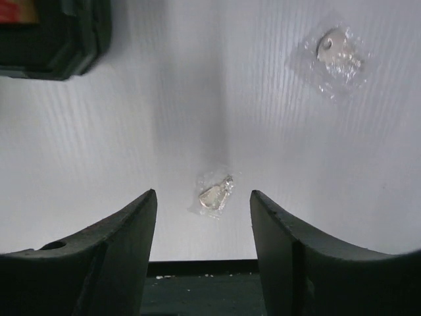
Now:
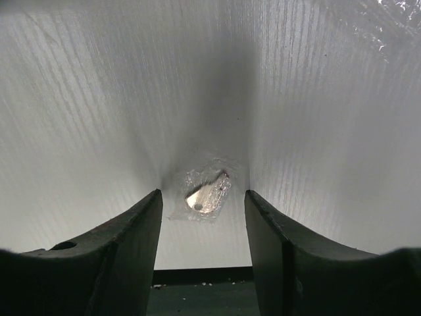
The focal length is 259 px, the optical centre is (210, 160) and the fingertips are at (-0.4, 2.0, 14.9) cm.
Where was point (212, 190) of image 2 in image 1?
[220, 190]
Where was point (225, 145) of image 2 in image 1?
[231, 157]
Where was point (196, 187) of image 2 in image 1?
[207, 187]
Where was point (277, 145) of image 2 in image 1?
[267, 158]
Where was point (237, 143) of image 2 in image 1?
[239, 156]
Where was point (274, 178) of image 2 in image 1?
[265, 183]
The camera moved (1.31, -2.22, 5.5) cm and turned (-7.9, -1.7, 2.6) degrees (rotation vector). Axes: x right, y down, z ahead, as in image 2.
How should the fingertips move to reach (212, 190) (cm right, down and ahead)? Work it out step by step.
In image 1: (220, 190)
Lens distortion: small
With the camera's turn undone = (220, 190) rotated by (7.9, 1.7, -2.6) degrees = (228, 154)
Parallax in y = 154 − 190 = -36 px
Pixels from centre = 154 − 160 = -6 px
Depth = (focal length × move down − pixels from centre × move ahead) / parallax = (259 × (-2.22) − (-6) × 5.5) / (-36) = (-574.98 − (-33)) / (-36) = -541.98 / (-36) = 15.1 cm
Right of the camera = (x − centre x) × depth / focal length = (212 − 210) × 15.1 / 259 = 0.1 cm
Down from the camera = (y − centre y) × depth / focal length = (190 − 160) × 15.1 / 259 = 1.7 cm
From the fingertips = (right, down, depth) − fingertips = (0.1, 1.7, 15.1) − (-0.4, 2.0, 14.9) = (0.5, -0.3, 0.2) cm
Between the fingers? yes
